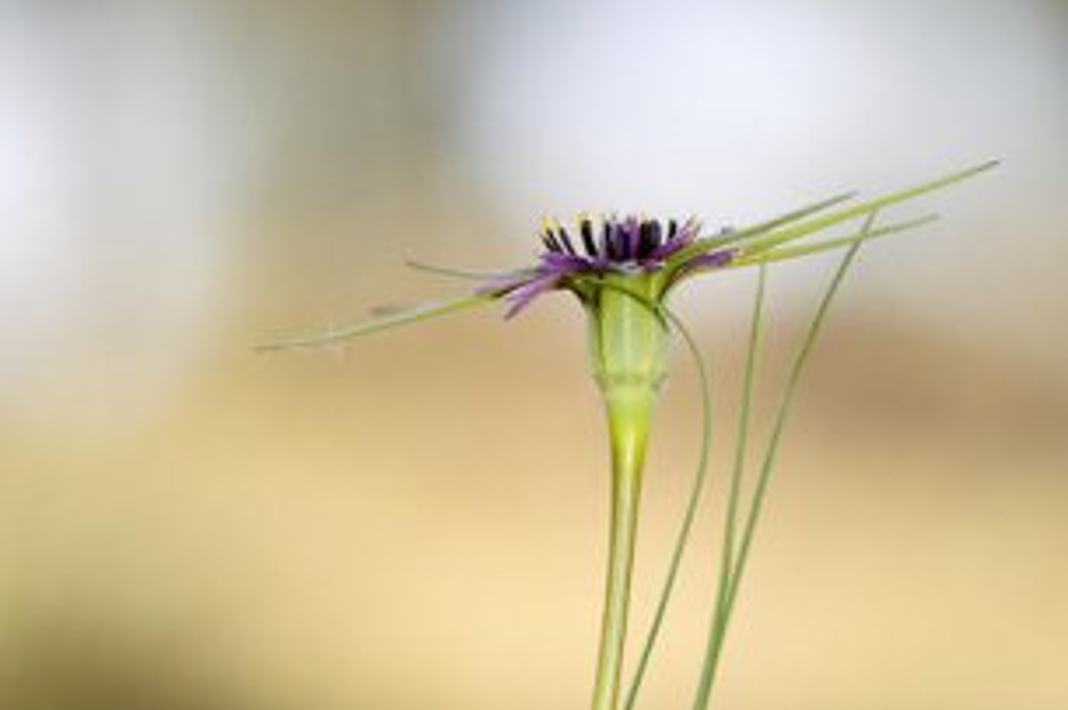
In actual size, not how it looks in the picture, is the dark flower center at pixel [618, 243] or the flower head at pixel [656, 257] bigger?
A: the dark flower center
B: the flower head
B: the flower head
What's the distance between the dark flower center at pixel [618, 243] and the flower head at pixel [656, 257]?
0.4 cm
